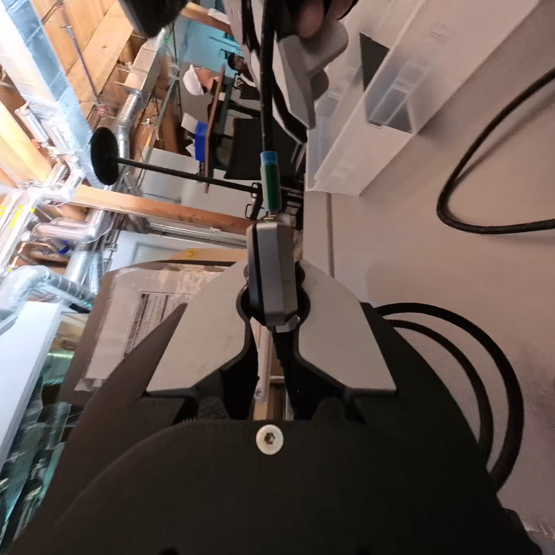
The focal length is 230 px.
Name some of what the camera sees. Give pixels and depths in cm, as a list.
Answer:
- switch (271,282): 8.5 cm

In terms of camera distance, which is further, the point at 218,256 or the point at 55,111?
the point at 55,111

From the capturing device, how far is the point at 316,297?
0.10 metres

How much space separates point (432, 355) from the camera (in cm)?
24.5

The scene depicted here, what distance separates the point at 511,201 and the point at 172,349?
0.28m

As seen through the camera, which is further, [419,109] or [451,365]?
[419,109]

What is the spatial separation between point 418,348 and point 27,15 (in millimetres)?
3230

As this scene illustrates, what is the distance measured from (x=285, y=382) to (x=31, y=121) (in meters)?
3.39

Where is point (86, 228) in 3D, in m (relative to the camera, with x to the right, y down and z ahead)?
(-2.308, -0.595, 2.810)

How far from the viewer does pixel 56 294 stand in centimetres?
252.1

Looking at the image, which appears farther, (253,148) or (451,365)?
(253,148)

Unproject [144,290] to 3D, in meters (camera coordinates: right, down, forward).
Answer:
(-0.261, 0.026, 0.458)

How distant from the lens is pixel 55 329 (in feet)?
7.46

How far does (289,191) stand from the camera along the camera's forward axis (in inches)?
96.06

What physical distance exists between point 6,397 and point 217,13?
6910 millimetres

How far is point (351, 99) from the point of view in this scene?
45.5 centimetres

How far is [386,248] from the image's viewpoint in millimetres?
342

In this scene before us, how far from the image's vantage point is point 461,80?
25.8 centimetres
